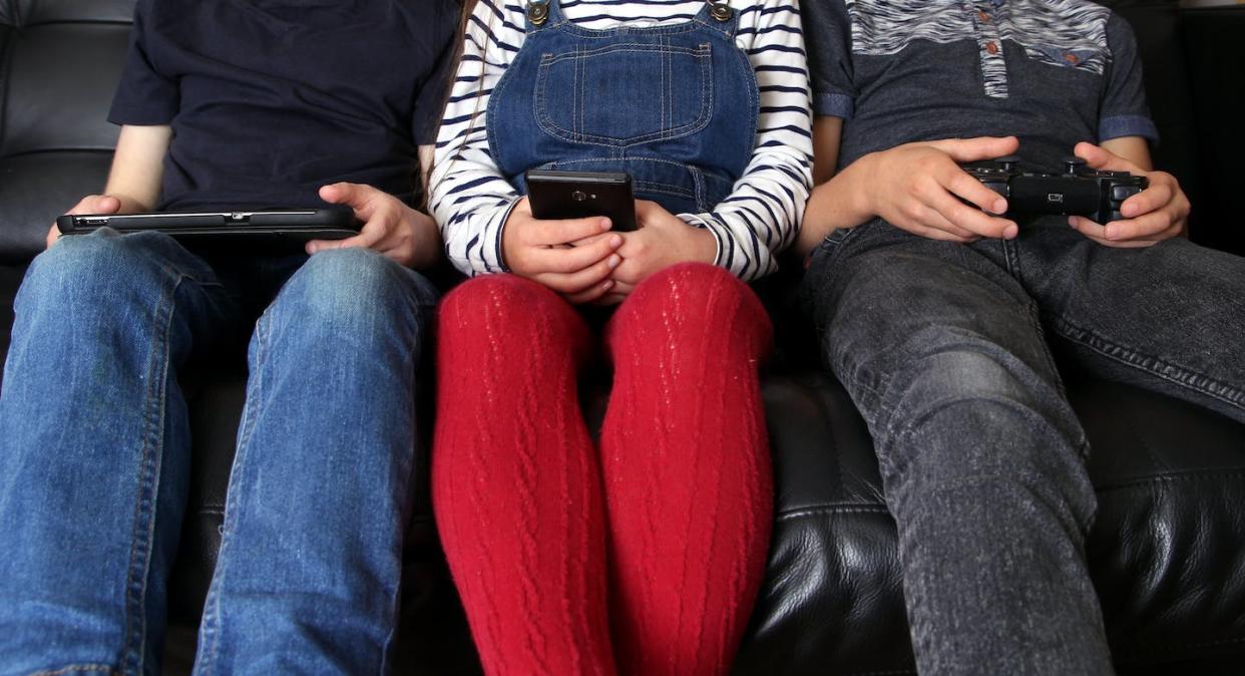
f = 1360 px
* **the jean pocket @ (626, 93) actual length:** 16.6 cm
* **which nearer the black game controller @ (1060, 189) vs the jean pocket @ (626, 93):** The black game controller
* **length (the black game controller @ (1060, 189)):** 14.6 cm
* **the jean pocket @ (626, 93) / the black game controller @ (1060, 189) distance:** 40.1 cm
